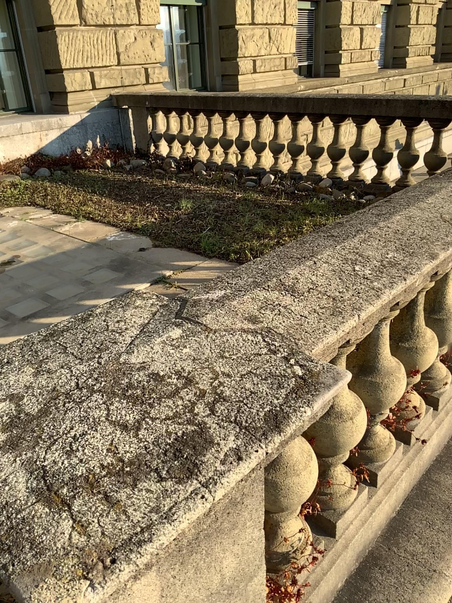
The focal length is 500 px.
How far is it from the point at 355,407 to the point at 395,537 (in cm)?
57

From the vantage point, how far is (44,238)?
3.90 meters

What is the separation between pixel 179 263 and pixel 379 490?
1.87 m

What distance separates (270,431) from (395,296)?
0.57 metres

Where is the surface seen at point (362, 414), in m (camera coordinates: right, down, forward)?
(0.43, 0.37, 1.55)

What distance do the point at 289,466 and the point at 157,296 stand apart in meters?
0.55

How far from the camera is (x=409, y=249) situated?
1.22 metres

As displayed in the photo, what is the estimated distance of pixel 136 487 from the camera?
1.88ft

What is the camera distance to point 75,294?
2.95 meters

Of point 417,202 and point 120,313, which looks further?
point 417,202

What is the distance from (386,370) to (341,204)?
294 centimetres

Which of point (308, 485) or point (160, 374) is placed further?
point (308, 485)

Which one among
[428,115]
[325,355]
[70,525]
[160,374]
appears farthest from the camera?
[428,115]

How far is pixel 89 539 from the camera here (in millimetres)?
520

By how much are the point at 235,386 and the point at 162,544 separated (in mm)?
268

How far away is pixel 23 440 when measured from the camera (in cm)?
65

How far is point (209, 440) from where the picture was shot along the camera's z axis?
0.64 metres

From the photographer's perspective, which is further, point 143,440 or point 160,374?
point 160,374

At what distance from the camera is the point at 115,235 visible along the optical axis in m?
3.89

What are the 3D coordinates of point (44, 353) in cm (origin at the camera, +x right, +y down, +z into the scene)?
(-30, 10, 84)

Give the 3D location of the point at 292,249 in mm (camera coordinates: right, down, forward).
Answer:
(159, -108, 1191)

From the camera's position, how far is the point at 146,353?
0.82m

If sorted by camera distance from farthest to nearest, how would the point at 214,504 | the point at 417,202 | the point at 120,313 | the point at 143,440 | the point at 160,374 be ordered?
the point at 417,202 > the point at 120,313 > the point at 160,374 > the point at 143,440 > the point at 214,504
